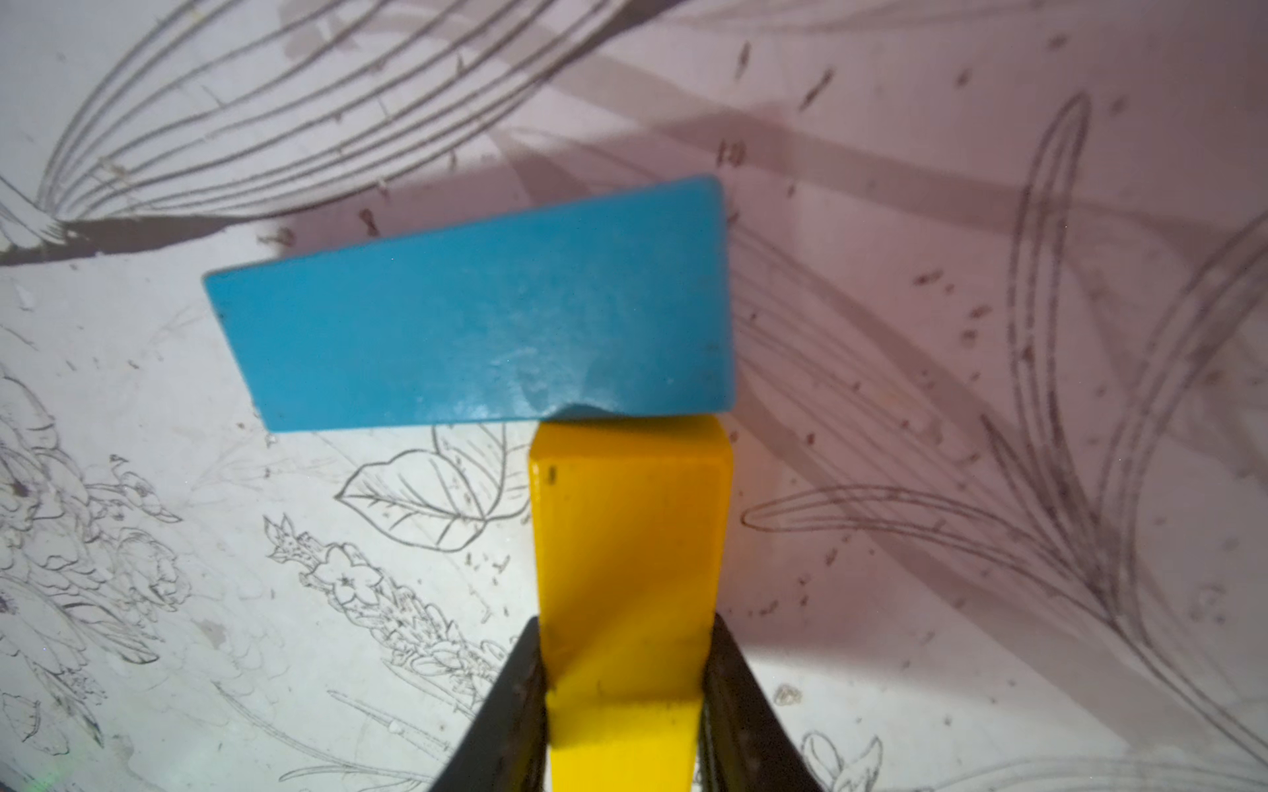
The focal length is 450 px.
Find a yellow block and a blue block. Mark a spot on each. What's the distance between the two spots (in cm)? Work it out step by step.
Yellow block: at (631, 482), depth ~ 6.7 cm
Blue block: at (574, 348), depth ~ 6.6 cm
Offset in the image plane ~ 2.1 cm
Depth offset = 6.7 - 6.6 = 0.1 cm
Distance = sqrt(offset in the image plane**2 + depth offset**2) = sqrt(2.1**2 + 0.1**2) = 2.1 cm
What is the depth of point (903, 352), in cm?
7.1
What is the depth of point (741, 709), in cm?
6.8
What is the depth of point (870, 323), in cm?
7.1
